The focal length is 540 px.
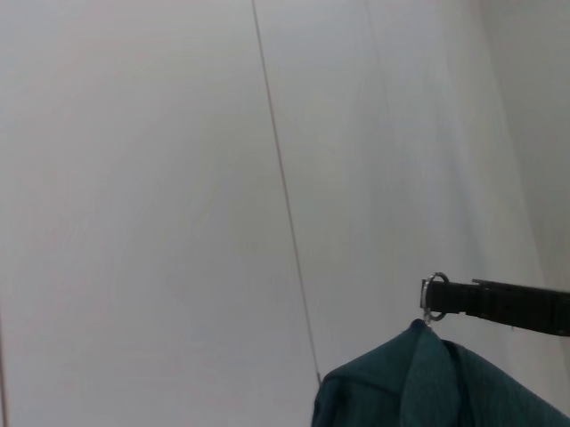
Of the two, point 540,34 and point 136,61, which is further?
point 540,34

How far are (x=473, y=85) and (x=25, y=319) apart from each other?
4.367 feet

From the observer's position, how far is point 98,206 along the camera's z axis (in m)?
0.498

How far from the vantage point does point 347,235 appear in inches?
31.79

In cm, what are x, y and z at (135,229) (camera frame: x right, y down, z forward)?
(-13.8, 1.3, 52.3)

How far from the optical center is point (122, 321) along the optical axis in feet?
1.607

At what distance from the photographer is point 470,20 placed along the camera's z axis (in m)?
1.592

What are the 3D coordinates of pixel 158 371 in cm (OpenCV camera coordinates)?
(-11.2, 14.4, 50.6)

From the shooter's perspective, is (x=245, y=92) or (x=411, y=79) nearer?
(x=245, y=92)

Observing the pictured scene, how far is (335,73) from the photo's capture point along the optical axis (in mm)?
899

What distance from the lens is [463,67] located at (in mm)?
1438

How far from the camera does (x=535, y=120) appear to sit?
1.605 m

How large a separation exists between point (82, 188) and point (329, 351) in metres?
0.384

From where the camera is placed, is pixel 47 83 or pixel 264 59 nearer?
pixel 47 83

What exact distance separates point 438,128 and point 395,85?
0.587 feet

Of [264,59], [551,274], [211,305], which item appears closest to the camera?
[211,305]

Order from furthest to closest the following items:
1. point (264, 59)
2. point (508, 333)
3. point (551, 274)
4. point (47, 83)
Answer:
point (551, 274), point (508, 333), point (264, 59), point (47, 83)

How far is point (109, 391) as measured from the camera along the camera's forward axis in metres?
0.465

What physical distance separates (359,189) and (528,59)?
106.7 centimetres

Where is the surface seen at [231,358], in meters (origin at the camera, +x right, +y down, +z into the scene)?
(-0.051, 0.151, 0.579)

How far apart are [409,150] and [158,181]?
61.7cm

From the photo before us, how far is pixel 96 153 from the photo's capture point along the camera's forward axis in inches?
20.09

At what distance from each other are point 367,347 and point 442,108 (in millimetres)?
673
